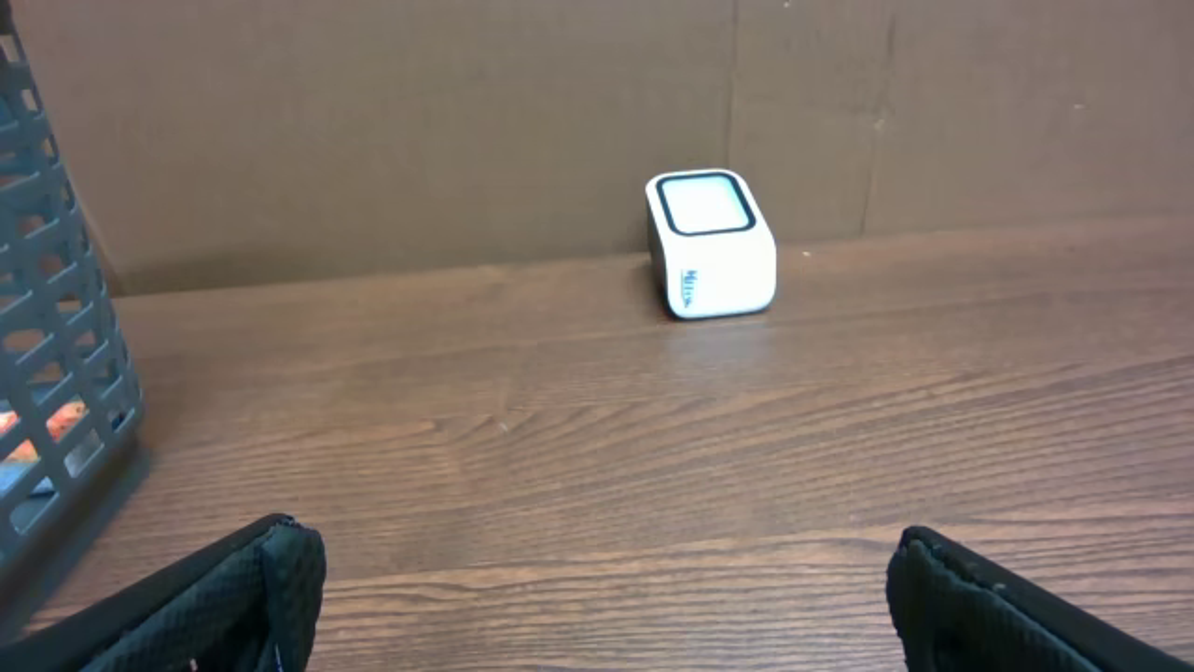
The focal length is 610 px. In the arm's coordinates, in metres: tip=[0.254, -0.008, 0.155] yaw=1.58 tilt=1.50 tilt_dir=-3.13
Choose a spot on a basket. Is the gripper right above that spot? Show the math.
Basket: pixel (68, 379)
Going straight down, the gripper lands: below the picture
Gap right in the picture ~ -0.277 m
Gap up in the picture ~ 0.190 m
Picture right, in the arm's axes = (cos(yaw), sin(yaw)) = (cos(1.58), sin(1.58)) = (-0.009, 1.000)
Picture up, in the arm's axes = (-sin(yaw), cos(yaw)) = (-1.000, -0.009)
Move = gap right * picture right + gap up * picture up = -0.277 * (-0.009, 1.000) + 0.190 * (-1.000, -0.009) = (-0.188, -0.279) m
Goal = tip + move = (0.254, -0.008) + (-0.188, -0.279) = (0.066, -0.287) m
Length of the move = sqrt((-0.188)**2 + (-0.279)**2) = 0.336 m
Lined up (within 0.02 m)? 0.336 >= 0.02, so no
